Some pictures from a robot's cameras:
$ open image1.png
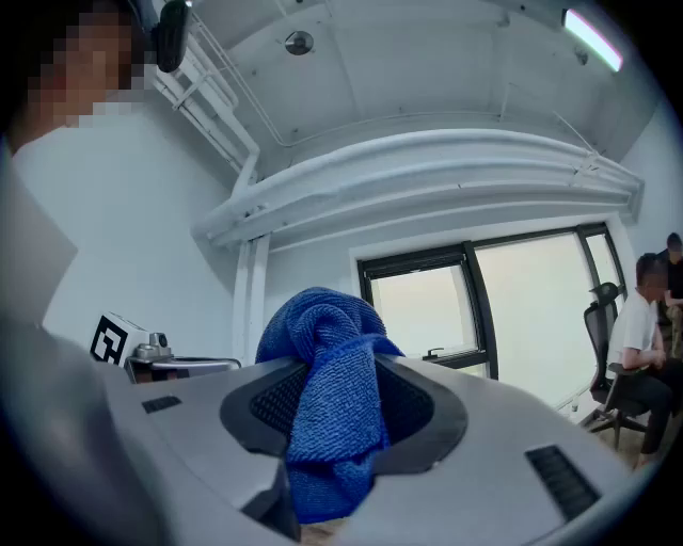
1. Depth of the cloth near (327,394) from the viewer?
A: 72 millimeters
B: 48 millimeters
A
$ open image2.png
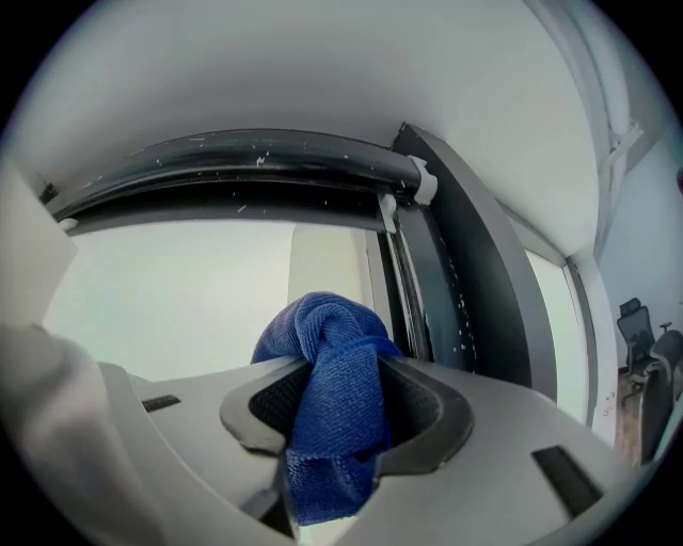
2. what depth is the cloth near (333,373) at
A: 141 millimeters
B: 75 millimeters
B
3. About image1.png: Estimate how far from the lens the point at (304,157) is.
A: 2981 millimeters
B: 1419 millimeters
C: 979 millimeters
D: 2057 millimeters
B
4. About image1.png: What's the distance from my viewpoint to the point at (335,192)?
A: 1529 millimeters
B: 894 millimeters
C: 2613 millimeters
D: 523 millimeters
B
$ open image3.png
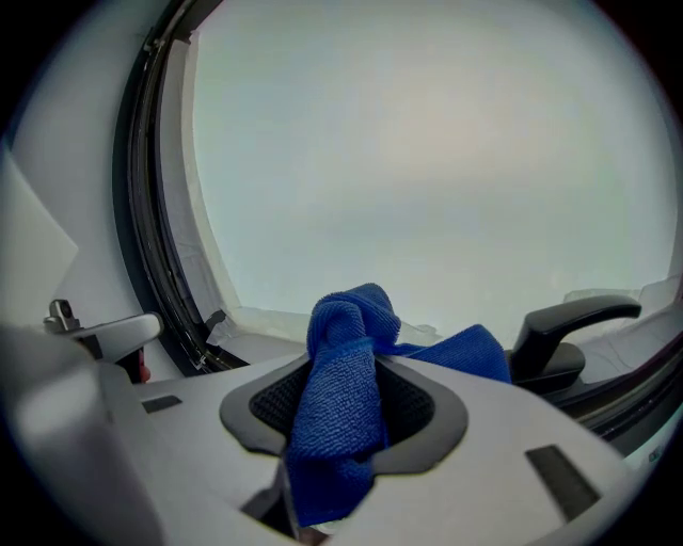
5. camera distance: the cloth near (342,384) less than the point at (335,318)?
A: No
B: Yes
B
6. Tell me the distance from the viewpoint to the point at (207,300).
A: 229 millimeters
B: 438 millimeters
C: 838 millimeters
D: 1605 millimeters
A
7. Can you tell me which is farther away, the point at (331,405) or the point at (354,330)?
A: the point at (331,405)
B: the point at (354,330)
B
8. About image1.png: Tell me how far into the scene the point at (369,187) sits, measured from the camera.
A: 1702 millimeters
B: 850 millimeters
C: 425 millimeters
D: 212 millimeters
B
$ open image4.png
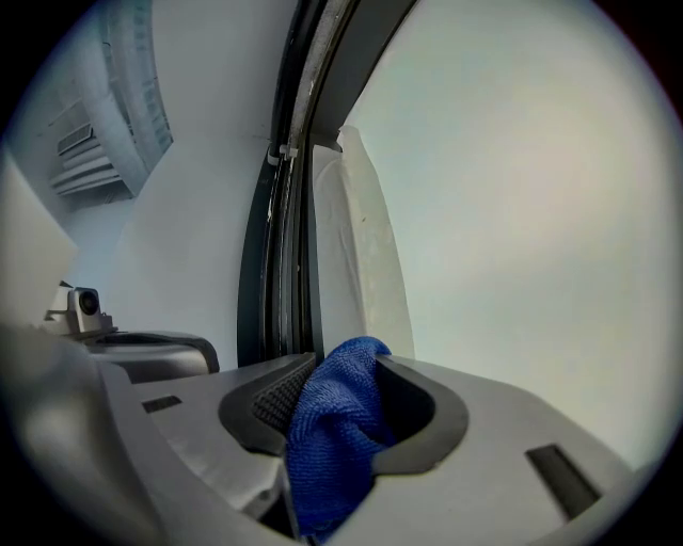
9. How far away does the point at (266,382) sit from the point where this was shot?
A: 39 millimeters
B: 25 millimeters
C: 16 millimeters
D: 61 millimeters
D
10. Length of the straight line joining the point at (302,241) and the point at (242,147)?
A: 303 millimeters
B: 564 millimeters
A
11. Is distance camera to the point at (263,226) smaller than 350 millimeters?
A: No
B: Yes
B
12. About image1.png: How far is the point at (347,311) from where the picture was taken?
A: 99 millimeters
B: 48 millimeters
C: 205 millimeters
A
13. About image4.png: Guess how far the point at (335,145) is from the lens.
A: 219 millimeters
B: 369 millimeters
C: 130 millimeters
A
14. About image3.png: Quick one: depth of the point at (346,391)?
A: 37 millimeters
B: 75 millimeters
B
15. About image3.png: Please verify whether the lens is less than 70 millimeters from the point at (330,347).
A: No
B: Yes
A
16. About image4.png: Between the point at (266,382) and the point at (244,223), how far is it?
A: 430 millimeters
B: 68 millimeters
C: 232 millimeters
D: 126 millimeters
C
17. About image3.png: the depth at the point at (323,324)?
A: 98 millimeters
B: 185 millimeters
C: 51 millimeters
A
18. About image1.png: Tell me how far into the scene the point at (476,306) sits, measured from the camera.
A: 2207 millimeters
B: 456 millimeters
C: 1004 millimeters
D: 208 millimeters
C
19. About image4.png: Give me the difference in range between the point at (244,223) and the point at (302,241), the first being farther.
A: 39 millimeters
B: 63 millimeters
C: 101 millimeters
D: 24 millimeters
B
